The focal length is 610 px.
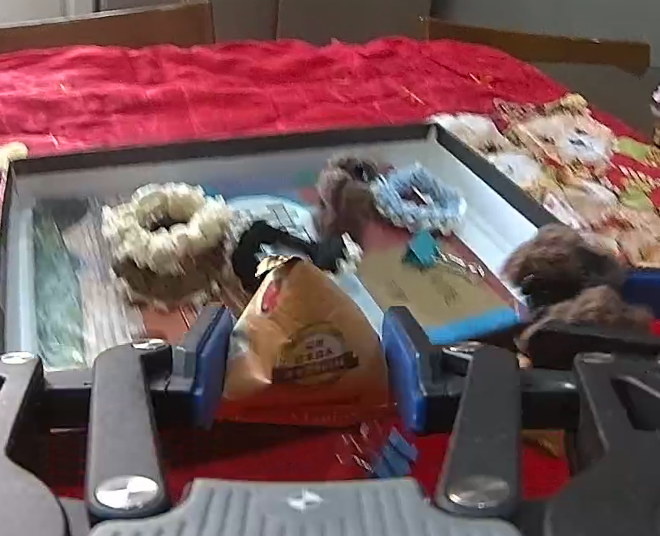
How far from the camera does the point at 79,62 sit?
0.551 meters

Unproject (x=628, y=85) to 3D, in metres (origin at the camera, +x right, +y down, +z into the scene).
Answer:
(0.459, -0.262, 0.809)

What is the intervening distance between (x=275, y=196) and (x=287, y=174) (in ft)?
0.091

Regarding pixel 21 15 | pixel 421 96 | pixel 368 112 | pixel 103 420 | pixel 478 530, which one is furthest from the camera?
pixel 21 15

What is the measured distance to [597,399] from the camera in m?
0.085

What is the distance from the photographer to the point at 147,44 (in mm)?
749

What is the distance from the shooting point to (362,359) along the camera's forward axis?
13.7 centimetres

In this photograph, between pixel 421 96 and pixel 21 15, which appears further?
pixel 21 15

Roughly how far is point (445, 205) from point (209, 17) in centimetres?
52.0

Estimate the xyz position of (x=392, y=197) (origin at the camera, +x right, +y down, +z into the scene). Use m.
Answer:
(0.041, -0.047, 0.398)

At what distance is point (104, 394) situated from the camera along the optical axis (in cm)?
8.7

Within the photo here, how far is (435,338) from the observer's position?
0.314 m

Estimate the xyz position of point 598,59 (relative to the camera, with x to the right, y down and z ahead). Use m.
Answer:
(0.485, -0.355, 0.952)

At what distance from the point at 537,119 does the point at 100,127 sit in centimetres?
42.3

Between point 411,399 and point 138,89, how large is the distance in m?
0.492

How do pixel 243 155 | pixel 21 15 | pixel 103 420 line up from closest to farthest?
1. pixel 103 420
2. pixel 243 155
3. pixel 21 15

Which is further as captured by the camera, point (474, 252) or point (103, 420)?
point (474, 252)

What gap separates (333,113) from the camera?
1.775 ft

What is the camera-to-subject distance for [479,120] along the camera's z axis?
558 millimetres

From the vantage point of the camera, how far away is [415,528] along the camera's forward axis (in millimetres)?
58

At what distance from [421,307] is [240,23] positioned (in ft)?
4.223

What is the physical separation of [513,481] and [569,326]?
0.391ft

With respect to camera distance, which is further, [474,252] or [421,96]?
[421,96]
